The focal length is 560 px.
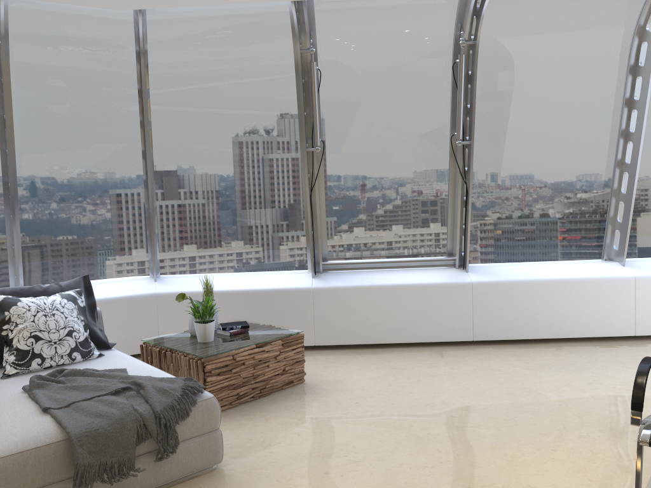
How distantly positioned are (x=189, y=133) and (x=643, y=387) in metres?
4.43

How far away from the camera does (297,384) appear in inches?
178

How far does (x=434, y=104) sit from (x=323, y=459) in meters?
3.51

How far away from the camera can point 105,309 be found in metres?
5.33

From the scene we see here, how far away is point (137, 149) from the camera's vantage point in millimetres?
5541

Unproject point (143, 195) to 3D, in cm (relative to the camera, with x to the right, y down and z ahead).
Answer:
(-184, -49, 572)

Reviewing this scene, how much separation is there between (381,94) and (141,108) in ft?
7.54

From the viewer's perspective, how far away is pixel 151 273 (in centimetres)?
602

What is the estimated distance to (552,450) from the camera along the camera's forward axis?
3.17m

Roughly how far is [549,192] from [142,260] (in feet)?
13.9

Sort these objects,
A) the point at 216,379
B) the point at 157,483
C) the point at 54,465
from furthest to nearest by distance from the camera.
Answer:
the point at 216,379, the point at 157,483, the point at 54,465

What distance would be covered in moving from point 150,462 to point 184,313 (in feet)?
9.18

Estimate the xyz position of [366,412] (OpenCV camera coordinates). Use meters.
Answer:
(0.28, 1.16, 3.86)

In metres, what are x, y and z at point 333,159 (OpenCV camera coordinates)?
(0.08, -0.83, 5.58)

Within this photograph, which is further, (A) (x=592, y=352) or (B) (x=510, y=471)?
(A) (x=592, y=352)

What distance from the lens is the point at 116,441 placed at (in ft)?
8.71

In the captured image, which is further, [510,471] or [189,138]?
[189,138]

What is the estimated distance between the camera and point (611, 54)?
17.0ft

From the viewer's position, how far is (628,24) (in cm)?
502

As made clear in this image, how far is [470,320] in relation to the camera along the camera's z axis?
215 inches

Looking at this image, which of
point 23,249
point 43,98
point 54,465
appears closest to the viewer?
point 54,465

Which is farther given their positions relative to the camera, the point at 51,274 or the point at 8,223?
the point at 51,274

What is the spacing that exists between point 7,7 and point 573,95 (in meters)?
4.95
